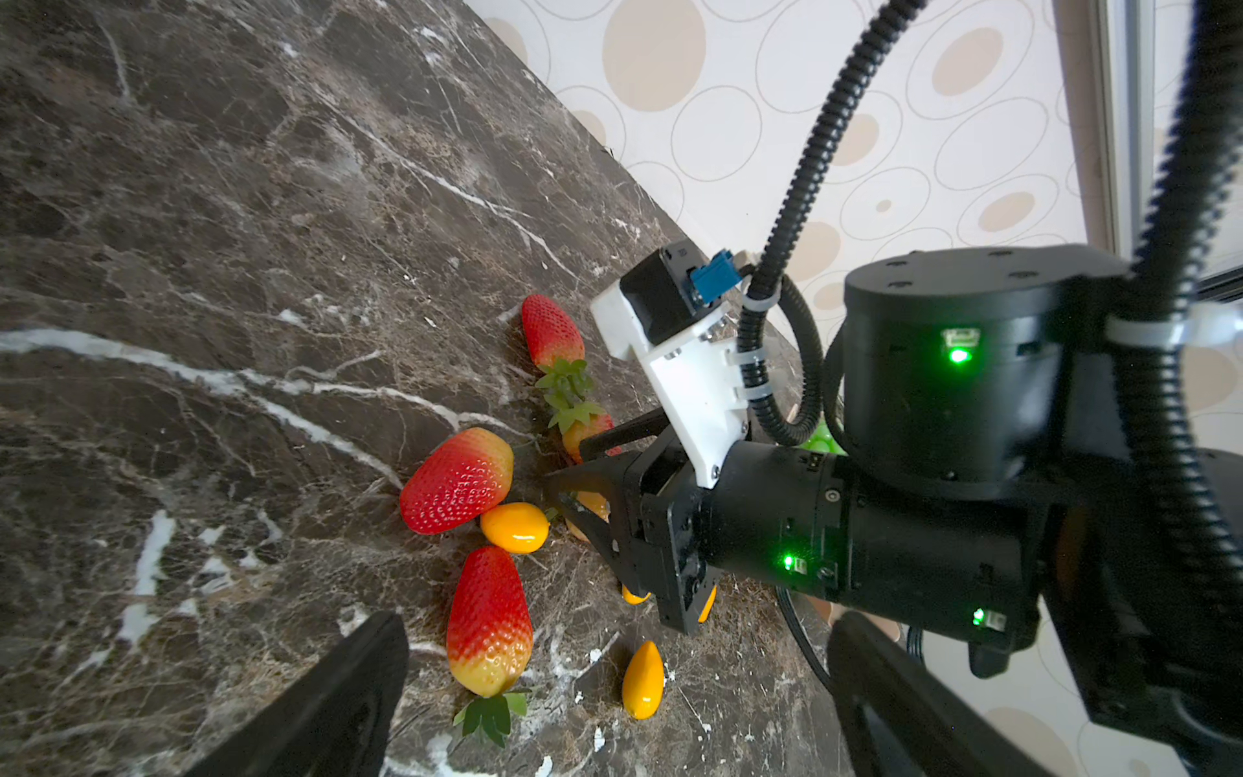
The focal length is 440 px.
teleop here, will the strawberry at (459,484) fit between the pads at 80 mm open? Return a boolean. True
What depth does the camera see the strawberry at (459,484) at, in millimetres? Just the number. 213
